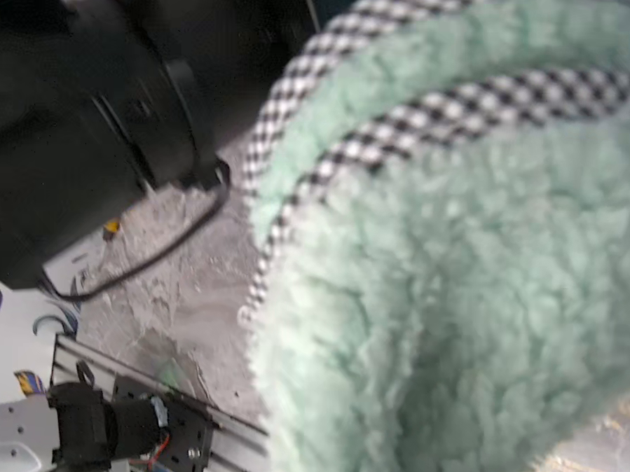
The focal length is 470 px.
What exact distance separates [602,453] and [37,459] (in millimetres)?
463

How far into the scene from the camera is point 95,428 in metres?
0.492

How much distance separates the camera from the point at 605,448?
0.892 feet

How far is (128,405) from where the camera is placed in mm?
541

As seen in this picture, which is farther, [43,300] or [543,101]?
[43,300]

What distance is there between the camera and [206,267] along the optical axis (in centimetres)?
57.6

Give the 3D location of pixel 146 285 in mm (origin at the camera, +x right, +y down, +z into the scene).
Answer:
(-223, 65, 647)

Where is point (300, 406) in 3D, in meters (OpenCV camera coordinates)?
(-0.002, 0.019, 0.055)

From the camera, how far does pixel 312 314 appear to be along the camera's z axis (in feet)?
0.180

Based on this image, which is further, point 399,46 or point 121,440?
point 121,440

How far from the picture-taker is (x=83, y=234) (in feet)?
0.458

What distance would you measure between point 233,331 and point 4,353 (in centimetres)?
43.1

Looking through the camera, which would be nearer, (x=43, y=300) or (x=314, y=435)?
(x=314, y=435)

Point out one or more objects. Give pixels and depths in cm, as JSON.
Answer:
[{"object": "cloth", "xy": [464, 311], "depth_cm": 5.6}]

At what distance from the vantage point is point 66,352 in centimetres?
76.2

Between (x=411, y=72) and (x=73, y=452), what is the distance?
0.528 meters

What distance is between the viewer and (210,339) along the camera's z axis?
0.544 m

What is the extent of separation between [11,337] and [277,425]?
0.822 m
